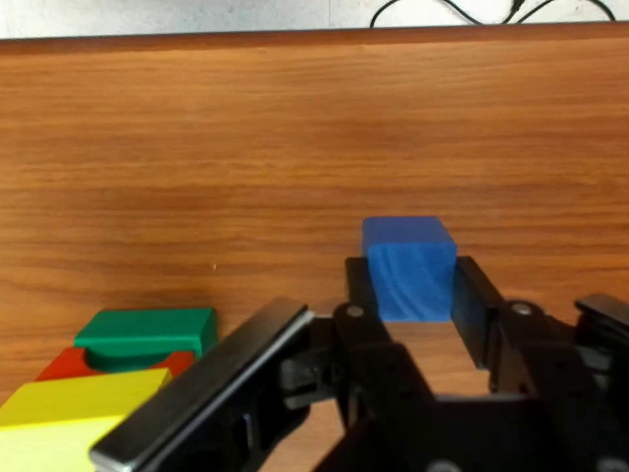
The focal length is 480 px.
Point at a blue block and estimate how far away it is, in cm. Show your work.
Position in the image: (409, 248)
Opposite edges: (369, 269), (454, 269)
Apparent span = 454 - 369 = 85 px
True span ≈ 2.8 cm
Depth = focal length * true span / apparent span = 480 * 2.8 / 85 = 15.8 cm
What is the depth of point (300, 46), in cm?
20.8
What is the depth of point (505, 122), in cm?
21.6
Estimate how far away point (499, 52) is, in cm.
20.7
